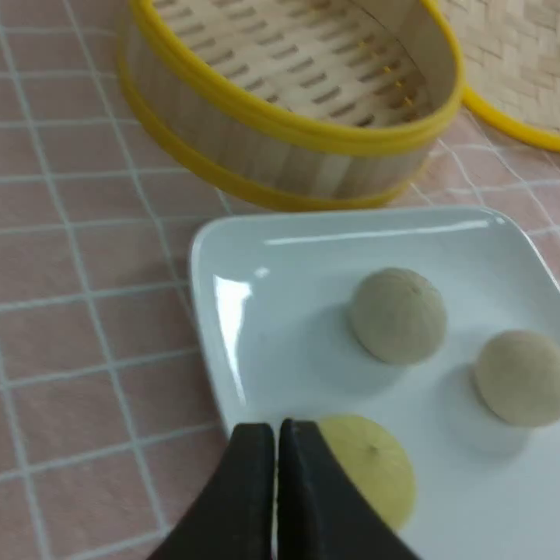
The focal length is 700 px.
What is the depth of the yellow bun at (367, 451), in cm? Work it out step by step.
Real span: about 5.0 cm
Opposite edges: (340, 415), (412, 511)
Span in pixels = sqrt((412 - 340)^2 + (511 - 415)^2) = 120 px
Distance = focal length * real span / span in pixels = 700 * 5.0 / 120 = 29.2 cm
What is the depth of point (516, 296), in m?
0.429
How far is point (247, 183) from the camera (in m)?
0.406
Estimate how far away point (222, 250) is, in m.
0.374
